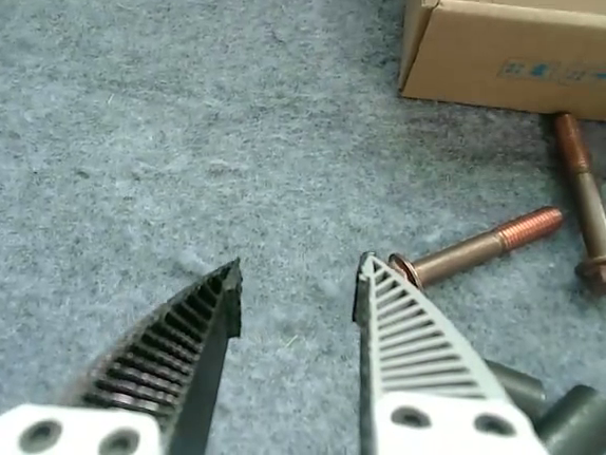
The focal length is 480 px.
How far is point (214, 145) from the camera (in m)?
0.210
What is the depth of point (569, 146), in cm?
19.0
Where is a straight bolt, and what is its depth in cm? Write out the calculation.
Location: (590, 207)
Opposite edges: (570, 115), (599, 294)
Size in the image = √((599 − 570)² + (294 − 115)²) = 181 px
Physical size ≈ 7.2 cm
Distance from the camera = focal length × physical size ÷ size in the image = 480 × 7.2 ÷ 181 = 19.1 cm
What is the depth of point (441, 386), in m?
0.083
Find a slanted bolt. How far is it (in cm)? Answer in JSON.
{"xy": [478, 246], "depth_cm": 17.4}
